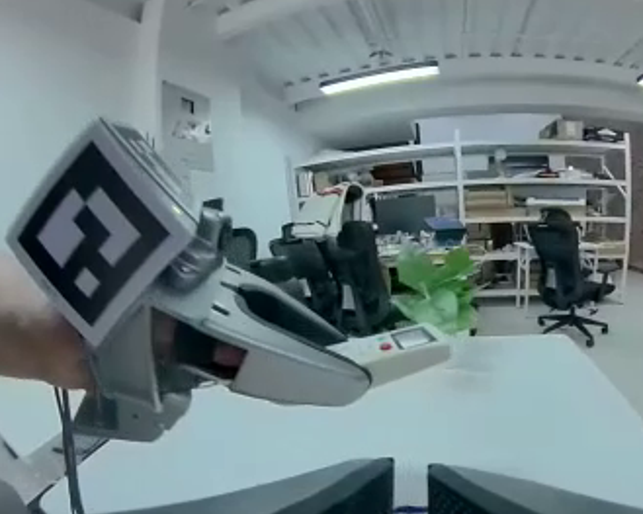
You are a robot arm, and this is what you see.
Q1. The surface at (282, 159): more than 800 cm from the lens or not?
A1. No.

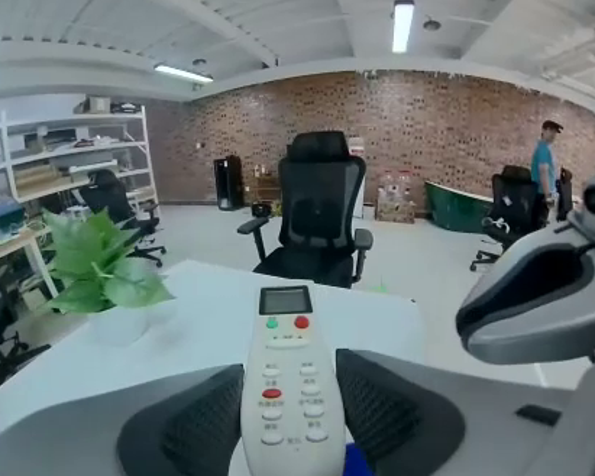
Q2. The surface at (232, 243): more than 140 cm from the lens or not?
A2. Yes.

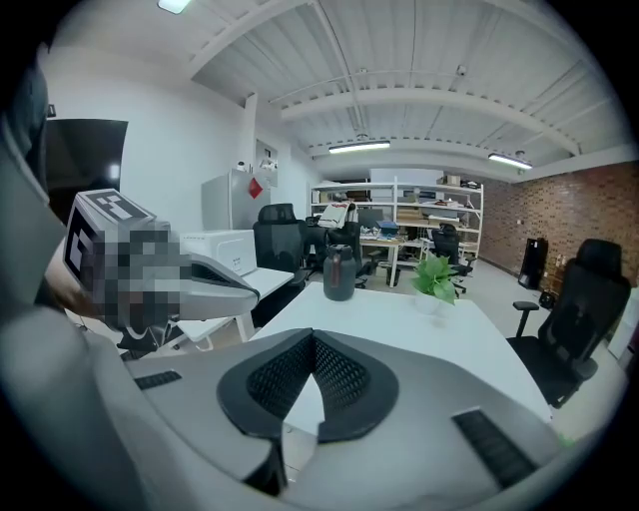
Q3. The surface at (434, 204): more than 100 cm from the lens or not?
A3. Yes.

